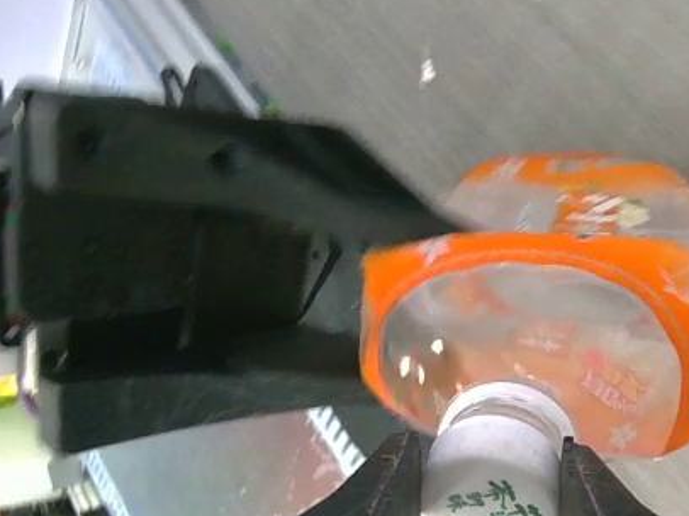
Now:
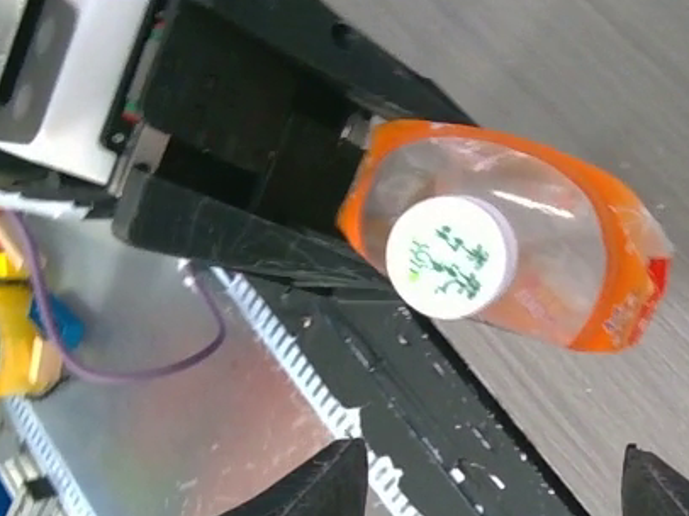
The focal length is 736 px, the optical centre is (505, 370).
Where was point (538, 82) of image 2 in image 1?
[581, 24]
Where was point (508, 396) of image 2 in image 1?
hidden
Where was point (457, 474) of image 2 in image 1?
out of view
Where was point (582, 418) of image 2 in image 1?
[652, 497]
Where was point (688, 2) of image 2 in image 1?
out of view
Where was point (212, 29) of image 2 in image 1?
moved
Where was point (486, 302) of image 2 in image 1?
moved
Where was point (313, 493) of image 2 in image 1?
on the gripper
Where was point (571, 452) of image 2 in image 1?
out of view
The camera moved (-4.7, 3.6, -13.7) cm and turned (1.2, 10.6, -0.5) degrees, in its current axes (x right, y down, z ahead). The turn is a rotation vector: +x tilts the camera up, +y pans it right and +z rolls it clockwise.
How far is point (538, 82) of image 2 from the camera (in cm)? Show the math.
Same point in image 1: (581, 24)
Lens distortion: small
Without the rotation = (581, 24) rotated by (-1.2, -10.6, 0.5) degrees = (447, 44)
Parallax in x = 447 − 538 = -91 px
Pixels from centre = 447 − 505 = -58 px
Depth = (focal length × move right − pixels from centre × move ahead) / parallax = (736 × (-4.7) − (-58) × (-13.7)) / (-91) = (-3459.2 − 794.6) / (-91) = -4253.8 / (-91) = 46.7 cm
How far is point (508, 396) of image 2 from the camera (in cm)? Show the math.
Same point in image 1: hidden, so can't triangulate
Depth ≈ 51.4 cm
